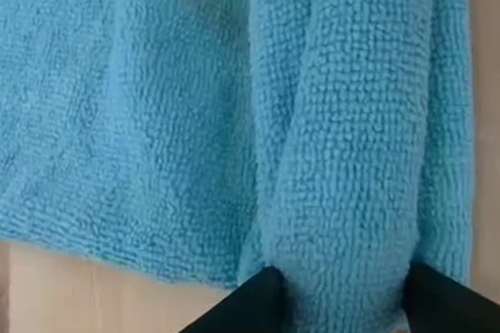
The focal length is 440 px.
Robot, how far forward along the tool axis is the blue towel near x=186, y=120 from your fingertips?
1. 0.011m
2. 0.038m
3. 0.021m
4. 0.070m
3
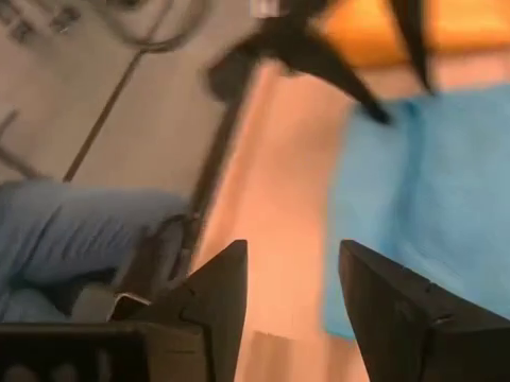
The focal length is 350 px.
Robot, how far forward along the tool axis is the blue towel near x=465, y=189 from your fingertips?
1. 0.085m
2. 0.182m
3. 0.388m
1
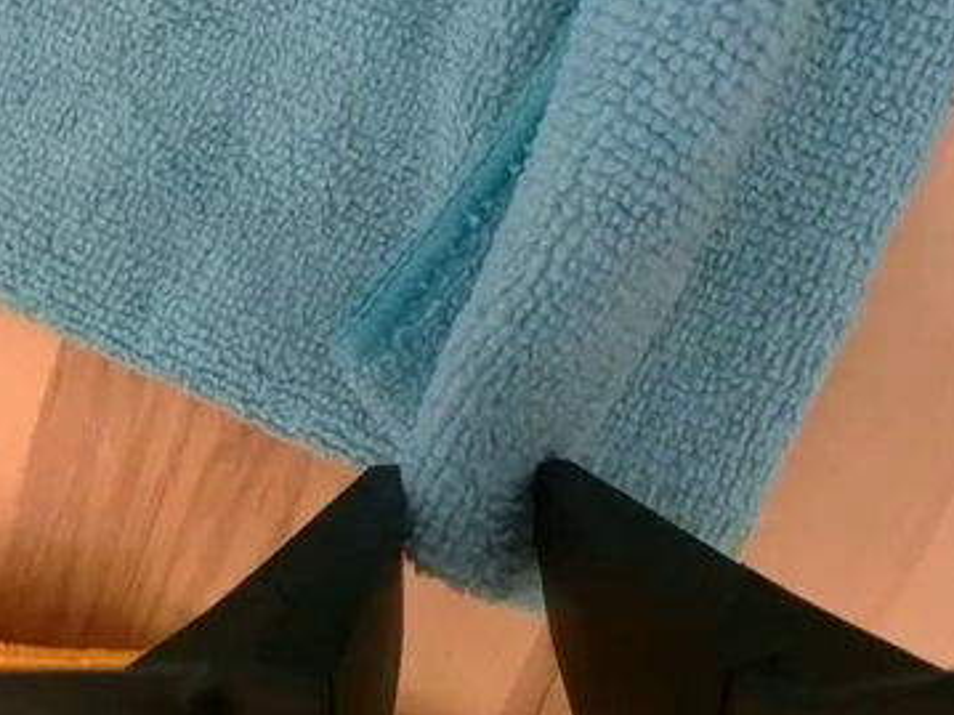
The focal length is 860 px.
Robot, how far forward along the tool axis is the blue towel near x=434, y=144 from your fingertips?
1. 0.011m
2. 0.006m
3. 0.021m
3
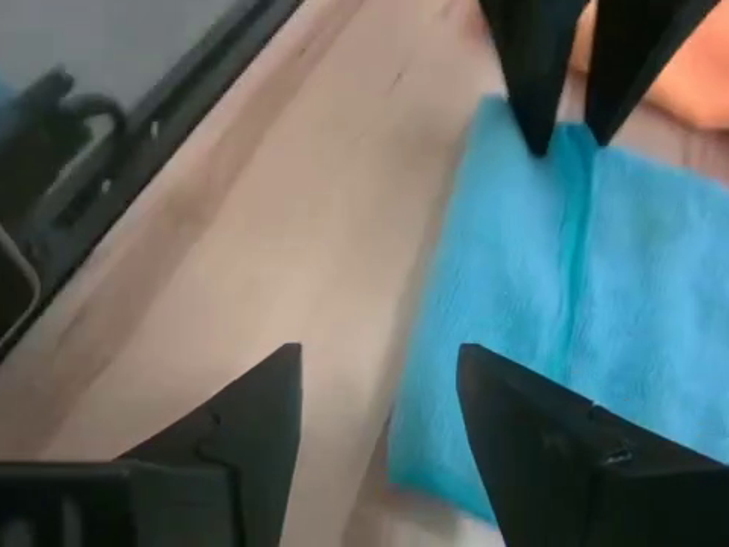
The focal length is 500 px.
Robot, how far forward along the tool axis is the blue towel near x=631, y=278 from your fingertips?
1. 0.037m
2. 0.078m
2
